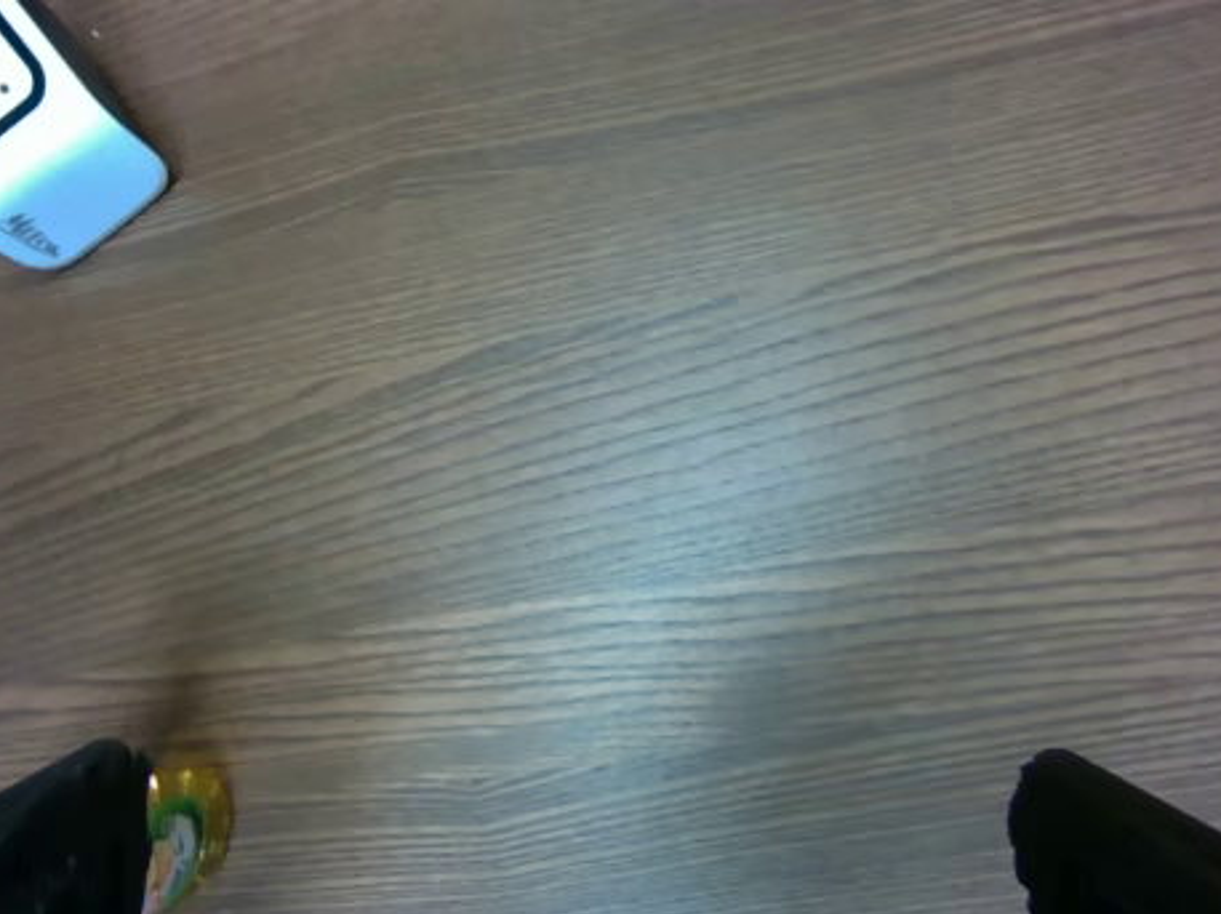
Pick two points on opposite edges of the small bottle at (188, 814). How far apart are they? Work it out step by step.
Actual span ≈ 5.5 cm
Edges: (186, 897), (190, 767)
Span in the image = √((190 − 186)² + (897 − 767)²) = 130 px
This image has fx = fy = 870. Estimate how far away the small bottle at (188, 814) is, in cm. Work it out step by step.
Distance = focal length × actual span ÷ span in the image = 870 × 5.5 ÷ 130 = 36.8 cm
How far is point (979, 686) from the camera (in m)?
0.35
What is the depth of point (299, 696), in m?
0.40
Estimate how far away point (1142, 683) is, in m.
0.34
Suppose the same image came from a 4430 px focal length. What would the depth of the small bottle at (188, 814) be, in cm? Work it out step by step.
Distance = focal length × actual span ÷ span in the image = 4430 × 5.5 ÷ 130 = 187.4 cm
